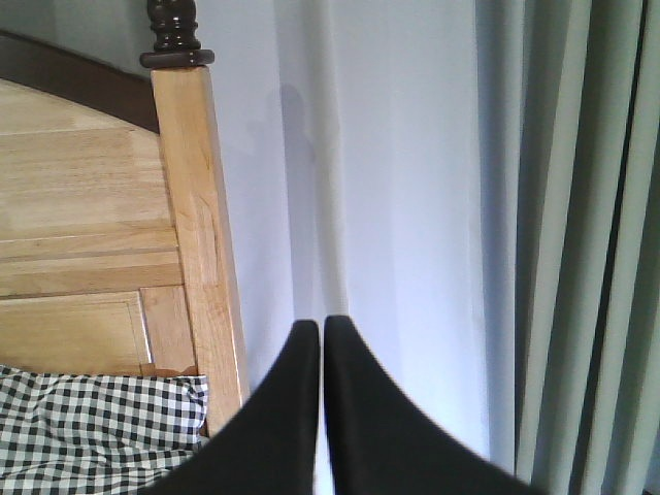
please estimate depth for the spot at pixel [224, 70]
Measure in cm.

78.2

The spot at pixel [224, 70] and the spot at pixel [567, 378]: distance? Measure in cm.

86.7

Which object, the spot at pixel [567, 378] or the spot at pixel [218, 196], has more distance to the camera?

spot at pixel [567, 378]

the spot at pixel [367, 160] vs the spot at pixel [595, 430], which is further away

spot at pixel [595, 430]

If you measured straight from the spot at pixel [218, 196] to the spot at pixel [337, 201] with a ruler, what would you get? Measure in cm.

17.6

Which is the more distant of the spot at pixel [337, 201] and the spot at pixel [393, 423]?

spot at pixel [337, 201]

